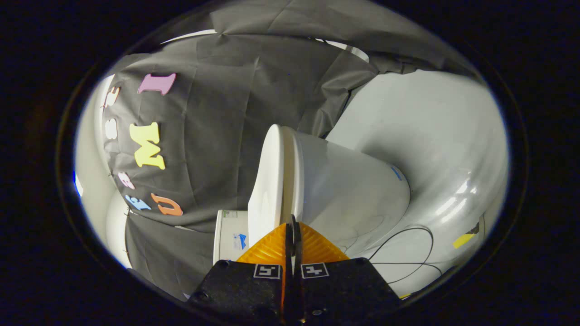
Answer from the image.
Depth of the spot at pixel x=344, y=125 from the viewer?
It's roughly 0.818 meters from the lens.
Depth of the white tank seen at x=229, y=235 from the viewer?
It's roughly 0.476 meters from the lens.
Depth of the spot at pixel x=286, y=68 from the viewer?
It's roughly 0.633 meters from the lens.
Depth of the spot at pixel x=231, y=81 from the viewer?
It's roughly 0.636 meters from the lens.
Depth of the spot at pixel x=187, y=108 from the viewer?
It's roughly 0.640 meters from the lens.
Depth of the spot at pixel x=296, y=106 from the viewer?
It's roughly 0.836 meters from the lens.
